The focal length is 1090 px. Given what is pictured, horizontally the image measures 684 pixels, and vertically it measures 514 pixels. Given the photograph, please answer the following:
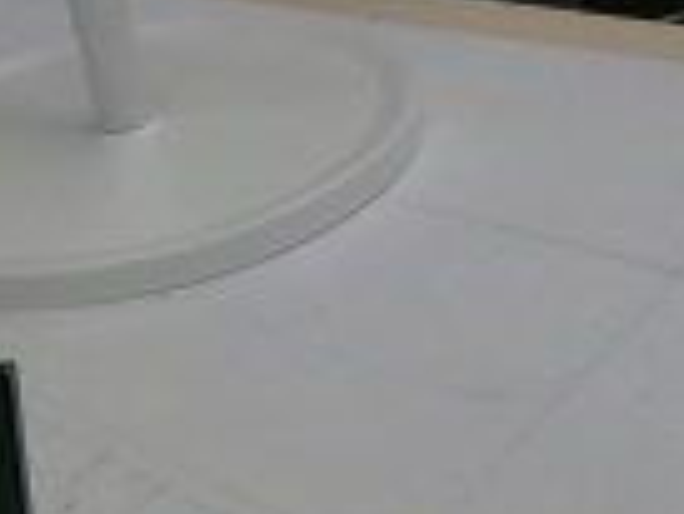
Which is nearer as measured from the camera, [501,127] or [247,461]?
[247,461]

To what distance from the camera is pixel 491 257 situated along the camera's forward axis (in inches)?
12.01

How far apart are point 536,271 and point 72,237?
5.35 inches

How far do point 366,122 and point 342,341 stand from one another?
112mm

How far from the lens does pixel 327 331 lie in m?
0.282

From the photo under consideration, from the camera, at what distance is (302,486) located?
23.1 cm

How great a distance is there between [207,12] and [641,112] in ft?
0.771

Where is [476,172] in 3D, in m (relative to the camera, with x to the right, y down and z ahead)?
(0.042, -0.026, 0.350)

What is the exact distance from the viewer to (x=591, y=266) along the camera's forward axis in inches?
11.56

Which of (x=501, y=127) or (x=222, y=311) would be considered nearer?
(x=222, y=311)

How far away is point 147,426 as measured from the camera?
0.256 m

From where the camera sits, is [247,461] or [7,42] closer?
[247,461]

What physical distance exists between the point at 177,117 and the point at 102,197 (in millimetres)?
59

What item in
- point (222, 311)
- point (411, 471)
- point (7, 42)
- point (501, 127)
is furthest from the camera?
point (7, 42)

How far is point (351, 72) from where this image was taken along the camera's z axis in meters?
0.408

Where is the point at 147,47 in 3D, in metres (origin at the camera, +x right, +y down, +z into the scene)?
(-0.081, -0.086, 0.461)

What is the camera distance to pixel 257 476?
236 millimetres

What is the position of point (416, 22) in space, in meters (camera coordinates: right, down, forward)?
(0.032, -0.099, 0.483)

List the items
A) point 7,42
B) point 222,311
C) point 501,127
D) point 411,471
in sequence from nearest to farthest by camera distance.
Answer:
point 411,471 < point 222,311 < point 501,127 < point 7,42

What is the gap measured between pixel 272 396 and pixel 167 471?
3.3 centimetres

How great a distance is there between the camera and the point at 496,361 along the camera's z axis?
26.2cm

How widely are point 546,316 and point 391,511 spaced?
0.256 ft

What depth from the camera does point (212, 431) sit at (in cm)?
25.2
